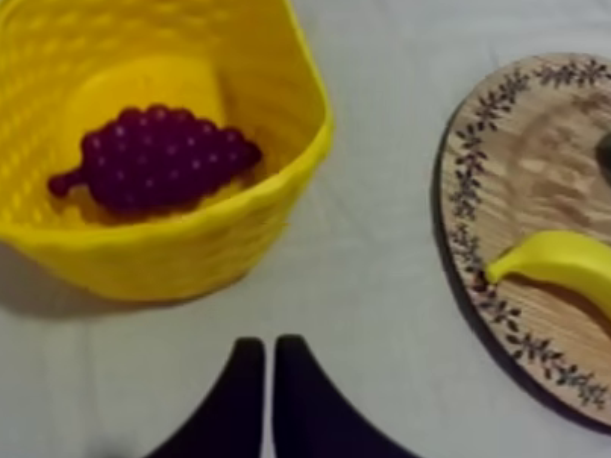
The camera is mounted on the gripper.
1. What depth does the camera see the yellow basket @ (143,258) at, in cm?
27.6
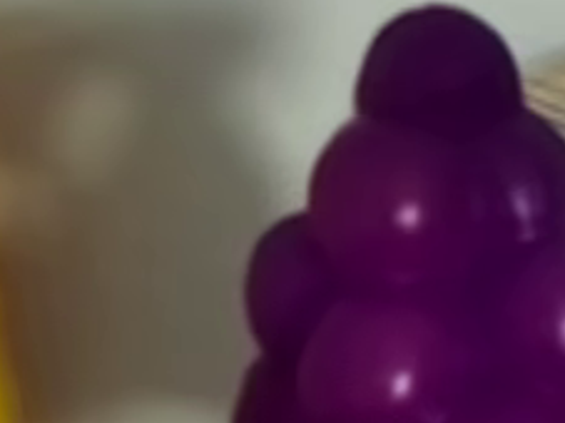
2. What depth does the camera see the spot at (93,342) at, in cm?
35.4
